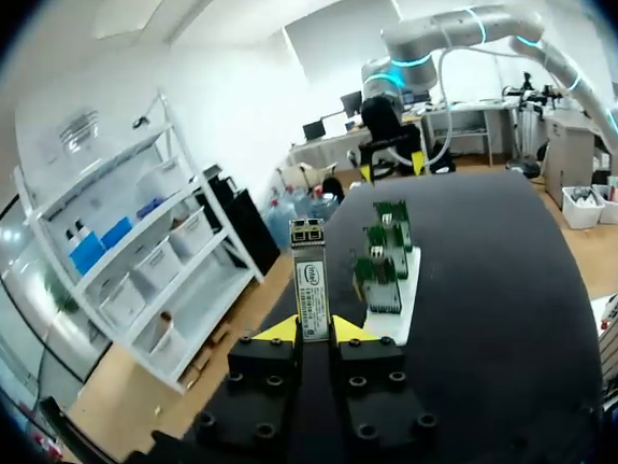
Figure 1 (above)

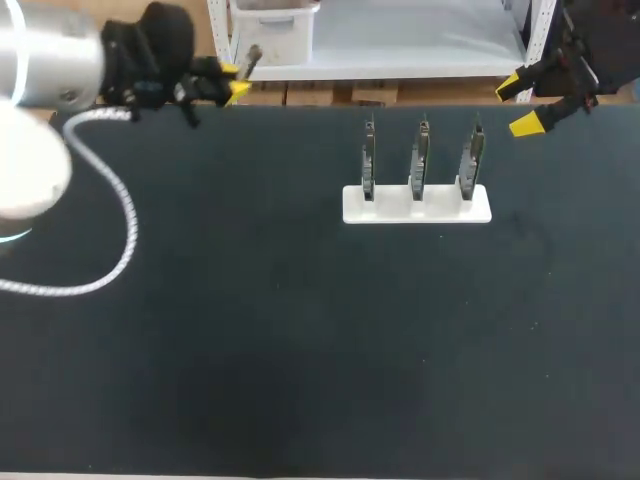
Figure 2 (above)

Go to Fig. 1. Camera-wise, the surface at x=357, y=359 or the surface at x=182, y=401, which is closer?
The surface at x=357, y=359.
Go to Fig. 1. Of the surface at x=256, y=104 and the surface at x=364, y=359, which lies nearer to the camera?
The surface at x=364, y=359.
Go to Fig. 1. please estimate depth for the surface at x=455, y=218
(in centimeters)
49.6 cm.
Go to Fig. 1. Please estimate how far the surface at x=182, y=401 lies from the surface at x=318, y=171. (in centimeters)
238.9 cm.
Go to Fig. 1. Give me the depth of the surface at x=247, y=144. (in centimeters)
235.1 cm.
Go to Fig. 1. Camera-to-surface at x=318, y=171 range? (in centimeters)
231.9 cm.
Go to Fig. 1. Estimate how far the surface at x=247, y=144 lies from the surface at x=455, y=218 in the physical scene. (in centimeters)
233.9 cm.
